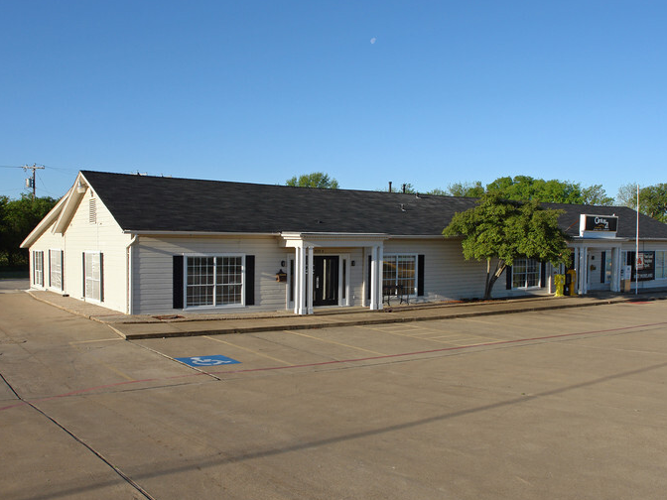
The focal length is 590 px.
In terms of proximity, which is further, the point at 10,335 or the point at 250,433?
the point at 10,335

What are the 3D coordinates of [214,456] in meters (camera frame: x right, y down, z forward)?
(-1.29, 2.26, 6.37)

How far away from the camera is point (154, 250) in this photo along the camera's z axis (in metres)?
17.9

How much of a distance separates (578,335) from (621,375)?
550cm

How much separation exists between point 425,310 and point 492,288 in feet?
18.3

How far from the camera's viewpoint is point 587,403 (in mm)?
8783

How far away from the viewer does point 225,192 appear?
22668 mm

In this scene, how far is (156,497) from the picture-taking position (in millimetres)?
5282

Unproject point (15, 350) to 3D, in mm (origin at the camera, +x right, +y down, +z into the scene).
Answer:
(-7013, 2227, 13066)

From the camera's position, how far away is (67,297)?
2515 cm

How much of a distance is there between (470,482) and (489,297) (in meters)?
19.8

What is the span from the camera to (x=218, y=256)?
1883cm

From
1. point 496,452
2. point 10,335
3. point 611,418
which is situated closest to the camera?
point 496,452

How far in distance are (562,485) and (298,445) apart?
9.45 ft

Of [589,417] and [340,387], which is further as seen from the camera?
[340,387]

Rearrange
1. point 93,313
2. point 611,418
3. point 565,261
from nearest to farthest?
point 611,418 → point 93,313 → point 565,261

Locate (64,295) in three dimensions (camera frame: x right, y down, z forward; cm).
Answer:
(-1181, 199, 2598)

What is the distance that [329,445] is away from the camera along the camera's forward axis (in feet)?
22.2

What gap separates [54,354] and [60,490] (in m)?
7.94

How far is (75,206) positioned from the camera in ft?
77.2

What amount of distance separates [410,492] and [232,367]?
6.56 m

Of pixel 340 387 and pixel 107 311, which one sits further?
pixel 107 311

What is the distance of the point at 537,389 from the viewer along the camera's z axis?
969 cm
